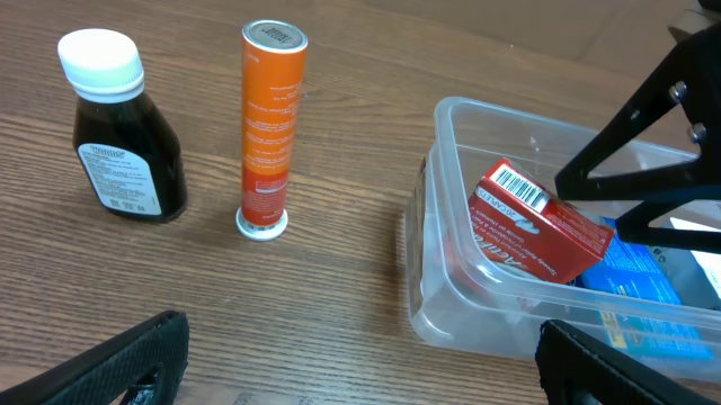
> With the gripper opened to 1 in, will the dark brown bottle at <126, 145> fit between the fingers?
No.
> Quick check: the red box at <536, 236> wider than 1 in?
Yes.
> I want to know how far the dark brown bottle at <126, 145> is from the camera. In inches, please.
7.2 in.
